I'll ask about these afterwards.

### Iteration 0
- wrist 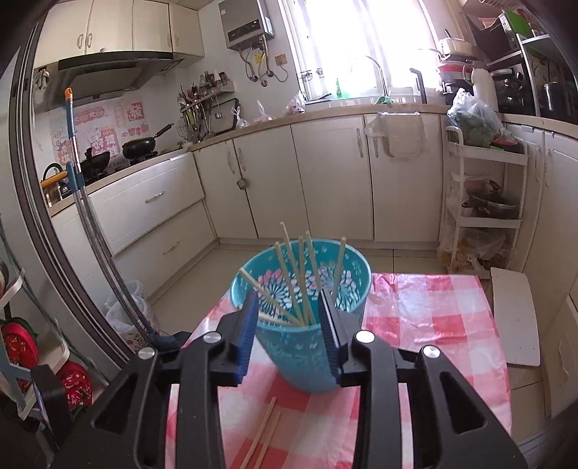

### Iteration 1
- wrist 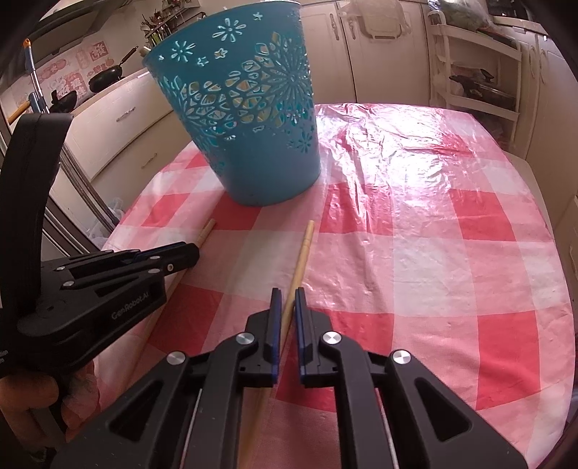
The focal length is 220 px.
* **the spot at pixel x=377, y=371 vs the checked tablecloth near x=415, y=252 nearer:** the spot at pixel x=377, y=371
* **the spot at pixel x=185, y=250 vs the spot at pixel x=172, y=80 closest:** the spot at pixel x=172, y=80
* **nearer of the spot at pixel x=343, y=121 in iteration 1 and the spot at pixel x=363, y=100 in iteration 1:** the spot at pixel x=343, y=121 in iteration 1
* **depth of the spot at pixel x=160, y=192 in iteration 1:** 273 mm
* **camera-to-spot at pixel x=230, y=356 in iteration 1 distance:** 66 mm
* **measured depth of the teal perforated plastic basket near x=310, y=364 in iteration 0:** 182 mm
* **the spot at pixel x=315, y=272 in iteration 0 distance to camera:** 250 mm
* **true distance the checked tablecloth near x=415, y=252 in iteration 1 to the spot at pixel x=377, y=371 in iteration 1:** 92 mm
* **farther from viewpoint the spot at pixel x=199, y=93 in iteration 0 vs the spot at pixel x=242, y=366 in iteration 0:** the spot at pixel x=199, y=93 in iteration 0
